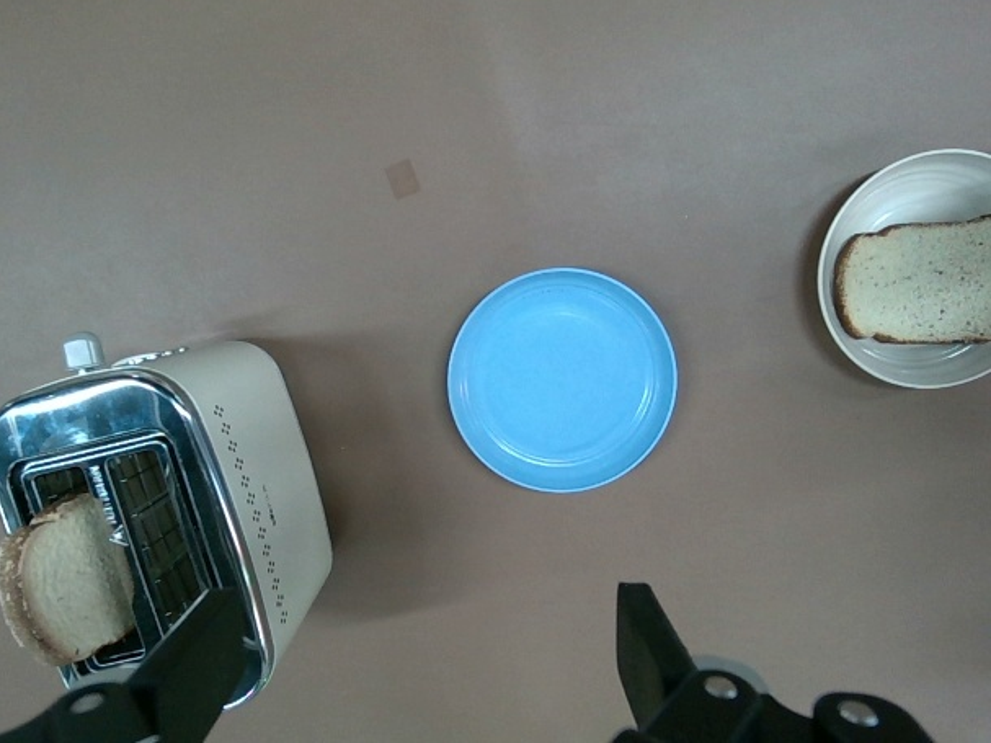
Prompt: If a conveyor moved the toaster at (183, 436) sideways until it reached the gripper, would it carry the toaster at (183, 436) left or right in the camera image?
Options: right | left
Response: right

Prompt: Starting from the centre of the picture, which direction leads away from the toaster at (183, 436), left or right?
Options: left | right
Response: right

